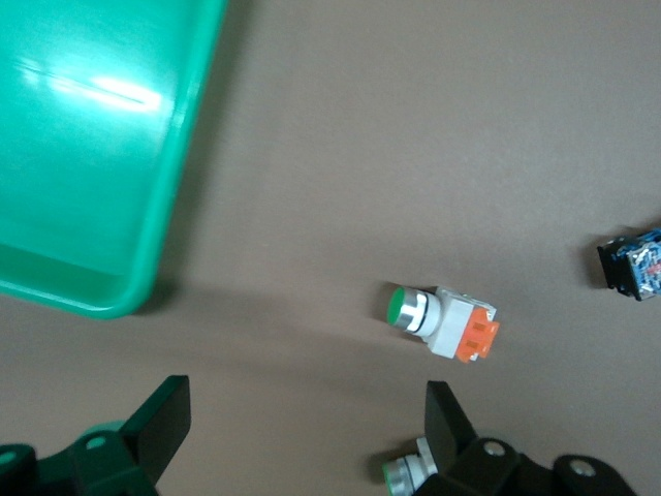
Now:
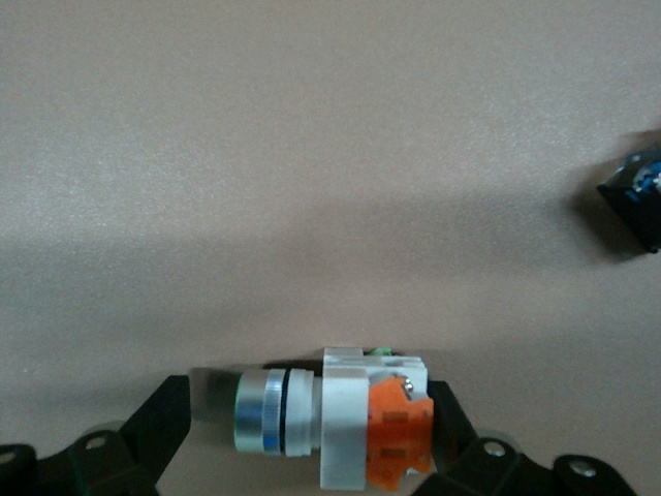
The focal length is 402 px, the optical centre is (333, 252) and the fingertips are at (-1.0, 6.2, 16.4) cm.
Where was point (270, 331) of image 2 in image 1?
[414, 269]
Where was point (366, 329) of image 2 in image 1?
[462, 282]
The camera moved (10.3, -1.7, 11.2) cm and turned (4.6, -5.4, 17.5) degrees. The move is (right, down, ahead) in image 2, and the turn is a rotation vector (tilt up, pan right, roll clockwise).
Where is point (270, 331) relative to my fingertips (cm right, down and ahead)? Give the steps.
Match in image 1: (414, 269)
Lens distortion: small
With the camera's turn undone = (414, 269) rotated by (-4.6, 5.4, -17.5) degrees = (461, 270)
Disparity in x = 461 − 270 = 191 px
Pixels from centre = 461 − 333 = 128 px
Depth = (focal length × move right − pixels from centre × move ahead) / disparity = (402 × 10.3 − 128 × 11.2) / 191 = (4140.6 − 1433.6) / 191 = 2707 / 191 = 14.2 cm
Right of the camera = (x − centre x) × depth / focal length = (270 − 333) × 14.2 / 402 = -2.2 cm
Down from the camera = (y − centre y) × depth / focal length = (331 − 252) × 14.2 / 402 = 2.8 cm
Offset = (right, down, depth) − fingertips = (-2.2, 2.8, 14.2) − (-1.0, 6.2, 16.4) = (-1.2, -3.4, -2.2) cm
Between the fingers? no
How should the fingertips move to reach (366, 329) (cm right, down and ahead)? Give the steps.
Match in image 1: (462, 282)
Lens distortion: small
With the camera's turn undone = (462, 282) rotated by (-4.6, 5.4, -17.5) degrees = (514, 268)
Disparity in x = 514 − 366 = 148 px
Pixels from centre = 514 − 333 = 181 px
Depth = (focal length × move right − pixels from centre × move ahead) / disparity = (402 × 10.3 − 181 × 11.2) / 148 = (4140.6 − 2027.2) / 148 = 2113.4 / 148 = 14.3 cm
Right of the camera = (x − centre x) × depth / focal length = (366 − 333) × 14.3 / 402 = 1.2 cm
Down from the camera = (y − centre y) × depth / focal length = (329 − 252) × 14.3 / 402 = 2.7 cm
Offset = (right, down, depth) − fingertips = (1.2, 2.7, 14.3) − (-1.0, 6.2, 16.4) = (2.2, -3.5, -2.1) cm
Between the fingers? no
